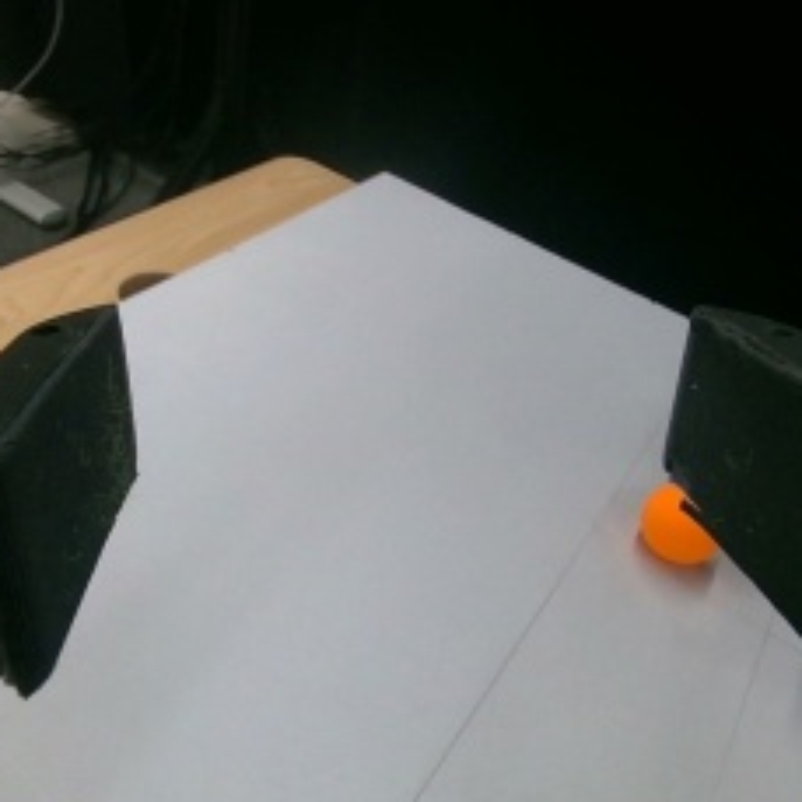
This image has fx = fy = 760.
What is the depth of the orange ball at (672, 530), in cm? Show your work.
Physical span ≈ 3.5 cm
Opposite edges: (653, 499), (692, 562)
Apparent span = √((692 - 653)² + (562 - 499)²) = 74 px
Distance = focal length × physical span / apparent span = 760 × 3.5 / 74 = 35.9 cm
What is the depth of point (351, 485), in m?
0.39
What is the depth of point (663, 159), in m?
1.13
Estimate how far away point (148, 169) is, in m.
2.01
